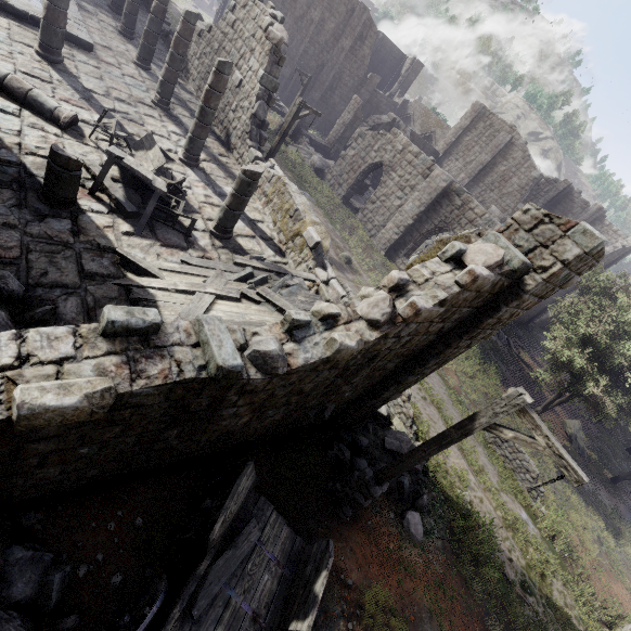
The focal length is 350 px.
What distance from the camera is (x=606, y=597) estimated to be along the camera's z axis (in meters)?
12.5

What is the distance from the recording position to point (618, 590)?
13407mm

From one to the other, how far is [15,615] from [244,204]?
8.45m

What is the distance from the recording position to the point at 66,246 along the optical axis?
21.3 ft

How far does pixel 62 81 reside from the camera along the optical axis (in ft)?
33.3

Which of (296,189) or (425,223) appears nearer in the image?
(296,189)

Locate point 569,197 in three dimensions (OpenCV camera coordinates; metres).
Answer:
(29.04, -13.51, 40.42)

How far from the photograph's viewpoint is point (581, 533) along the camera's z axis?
1403cm

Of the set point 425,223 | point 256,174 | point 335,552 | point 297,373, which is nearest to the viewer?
point 297,373

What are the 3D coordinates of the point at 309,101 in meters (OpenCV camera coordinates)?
(-0.78, -26.17, 41.99)

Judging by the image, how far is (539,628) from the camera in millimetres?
9148

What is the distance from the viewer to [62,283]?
594 cm

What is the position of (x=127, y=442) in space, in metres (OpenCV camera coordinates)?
(-2.46, 1.66, 4.48)

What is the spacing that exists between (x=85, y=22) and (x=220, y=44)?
5887mm

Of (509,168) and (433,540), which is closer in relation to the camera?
(433,540)

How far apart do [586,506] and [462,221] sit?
1507 centimetres

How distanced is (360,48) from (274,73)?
34.5 m

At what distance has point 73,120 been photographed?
29.2 ft

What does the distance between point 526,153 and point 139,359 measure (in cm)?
4234

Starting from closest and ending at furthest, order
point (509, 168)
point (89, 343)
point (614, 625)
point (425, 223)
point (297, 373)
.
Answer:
point (89, 343), point (297, 373), point (614, 625), point (425, 223), point (509, 168)

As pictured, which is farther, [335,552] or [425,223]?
[425,223]

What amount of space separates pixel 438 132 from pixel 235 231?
1554 inches

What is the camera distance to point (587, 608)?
10867 mm
